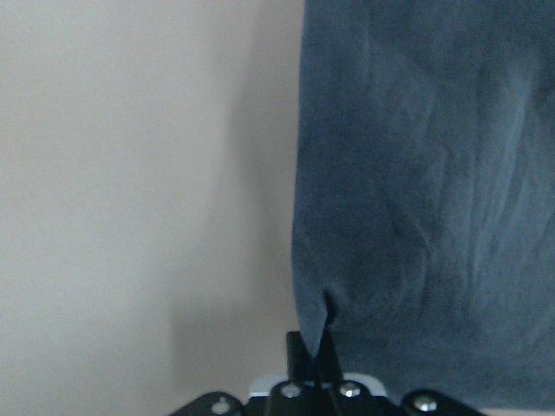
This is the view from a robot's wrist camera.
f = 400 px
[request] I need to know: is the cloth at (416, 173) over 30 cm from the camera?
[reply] No
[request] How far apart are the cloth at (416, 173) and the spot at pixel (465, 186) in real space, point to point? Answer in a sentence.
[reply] Measured point to point, the cloth at (416, 173) and the spot at pixel (465, 186) are 2.3 cm apart.
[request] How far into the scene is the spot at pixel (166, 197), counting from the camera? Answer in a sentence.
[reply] Measured from the camera, the spot at pixel (166, 197) is 16.7 cm away.
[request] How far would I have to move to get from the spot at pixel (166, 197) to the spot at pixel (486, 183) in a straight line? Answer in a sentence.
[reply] The real-world distance between the spot at pixel (166, 197) and the spot at pixel (486, 183) is approximately 14.0 cm.
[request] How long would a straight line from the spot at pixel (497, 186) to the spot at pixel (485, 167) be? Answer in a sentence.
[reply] The Euclidean distance from the spot at pixel (497, 186) to the spot at pixel (485, 167) measures 1.1 cm.
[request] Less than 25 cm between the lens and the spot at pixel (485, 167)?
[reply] Yes
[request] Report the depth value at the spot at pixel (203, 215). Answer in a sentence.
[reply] The camera is separated from the spot at pixel (203, 215) by 17.0 cm.
